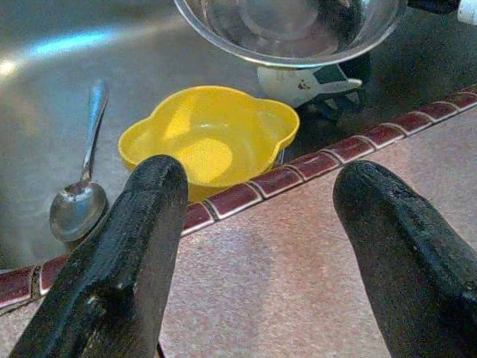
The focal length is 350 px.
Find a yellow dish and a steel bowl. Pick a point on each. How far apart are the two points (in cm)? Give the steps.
Yellow dish: pixel (226, 135), depth ≈ 29.5 cm
Steel bowl: pixel (285, 7), depth ≈ 22.5 cm
Offset in the image plane ≈ 9.0 cm
Depth offset = 29.5 − 22.5 = 7.0 cm
Total distance = √(offset in the image plane² + depth offset²) = √(9.0² + 7.0²) = 11.4 cm
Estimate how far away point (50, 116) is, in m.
0.335
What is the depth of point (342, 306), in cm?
11.4
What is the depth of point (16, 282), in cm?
10.8
